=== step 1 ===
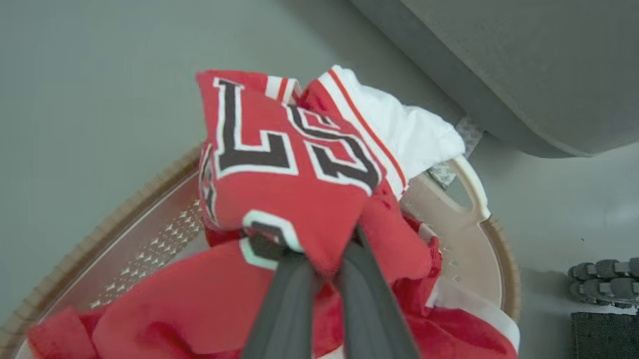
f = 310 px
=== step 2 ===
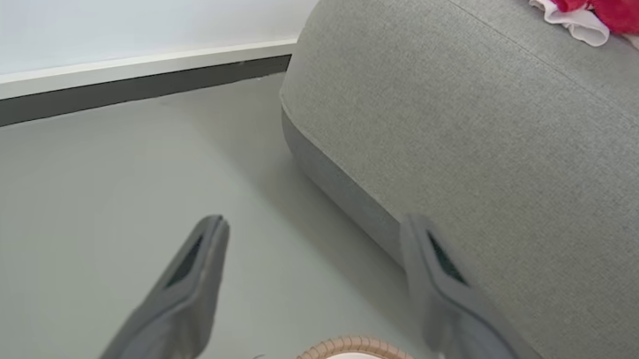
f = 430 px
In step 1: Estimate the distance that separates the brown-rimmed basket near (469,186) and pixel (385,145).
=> I get 0.074 m.
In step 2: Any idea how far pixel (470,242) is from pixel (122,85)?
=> 0.509 m
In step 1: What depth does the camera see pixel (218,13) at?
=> It's roughly 0.393 m from the lens.
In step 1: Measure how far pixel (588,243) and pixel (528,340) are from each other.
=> 0.194 m or so.
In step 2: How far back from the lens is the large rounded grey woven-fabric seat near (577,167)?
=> It's 0.371 m away.
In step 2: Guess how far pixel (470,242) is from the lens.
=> It's about 0.444 m away.
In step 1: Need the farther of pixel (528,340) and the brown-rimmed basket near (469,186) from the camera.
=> Pixel (528,340) is farther.
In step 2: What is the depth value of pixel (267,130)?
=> It's roughly 0.714 m from the lens.
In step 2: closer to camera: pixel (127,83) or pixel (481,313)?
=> Pixel (481,313).
